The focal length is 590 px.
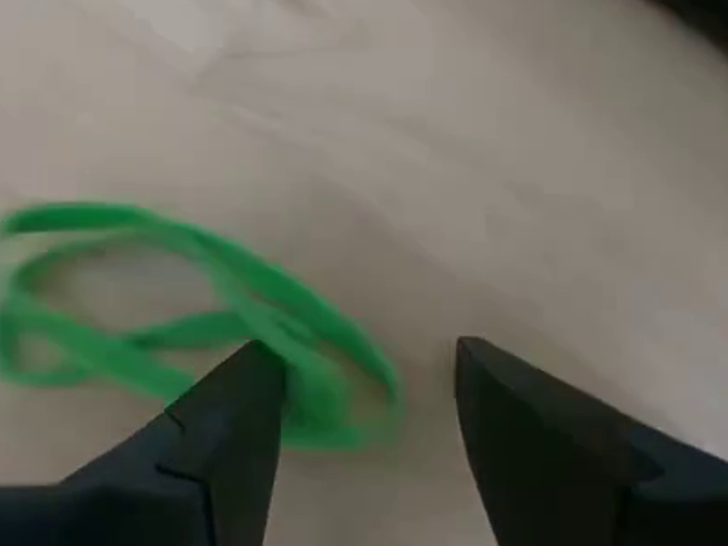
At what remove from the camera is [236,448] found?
74 millimetres

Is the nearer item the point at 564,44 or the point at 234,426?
the point at 234,426

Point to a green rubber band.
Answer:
[166,322]

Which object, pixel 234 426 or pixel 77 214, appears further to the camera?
pixel 77 214

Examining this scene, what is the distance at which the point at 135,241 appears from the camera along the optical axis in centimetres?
10.5

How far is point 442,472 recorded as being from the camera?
0.111 metres

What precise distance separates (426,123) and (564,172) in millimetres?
27

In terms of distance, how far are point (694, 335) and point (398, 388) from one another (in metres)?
0.056

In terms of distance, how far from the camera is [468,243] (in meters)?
0.110

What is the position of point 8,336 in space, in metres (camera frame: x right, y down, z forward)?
(-0.065, 0.012, 0.103)

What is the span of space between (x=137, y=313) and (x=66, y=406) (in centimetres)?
2.2

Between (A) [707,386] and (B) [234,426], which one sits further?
(A) [707,386]

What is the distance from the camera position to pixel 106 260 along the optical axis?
104 mm

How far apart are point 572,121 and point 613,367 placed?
0.046 metres

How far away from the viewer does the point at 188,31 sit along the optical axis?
105 millimetres

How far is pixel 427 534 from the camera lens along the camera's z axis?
0.365 feet

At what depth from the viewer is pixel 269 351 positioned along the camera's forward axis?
10.1 cm

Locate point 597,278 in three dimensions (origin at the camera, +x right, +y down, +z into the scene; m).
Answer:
(0.042, 0.001, 0.112)
